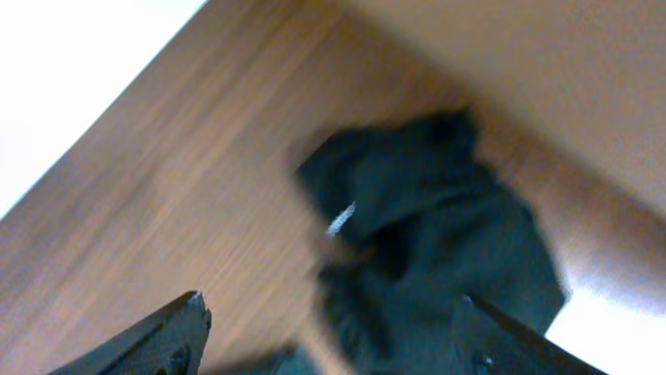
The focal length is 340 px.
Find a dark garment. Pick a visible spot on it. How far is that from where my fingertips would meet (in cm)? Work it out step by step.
Where the fingertips would meet: pixel (329, 310), depth ≈ 9.5 cm
Dark garment: pixel (444, 224), depth ≈ 27.5 cm
Forward = object depth - fingertip depth = 27.5 - 9.5 = 18.0 cm
Right of the fingertips ≈ 9.4 cm
Down from the fingertips ≈ -0.4 cm
Distance = √(forward² + right² + down²) = √(18.0² + 9.4² + (-0.4)²) = 20.3 cm
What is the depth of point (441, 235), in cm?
27.2
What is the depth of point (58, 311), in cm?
35.1
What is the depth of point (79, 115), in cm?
37.3
